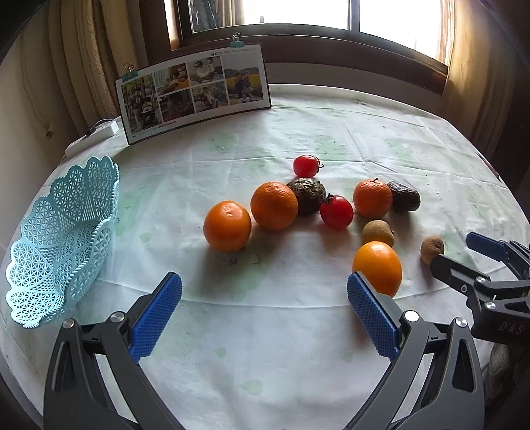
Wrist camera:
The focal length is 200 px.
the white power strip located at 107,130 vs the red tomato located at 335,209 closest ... red tomato
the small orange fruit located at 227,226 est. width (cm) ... 3.5
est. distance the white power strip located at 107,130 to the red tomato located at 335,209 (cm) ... 54.0
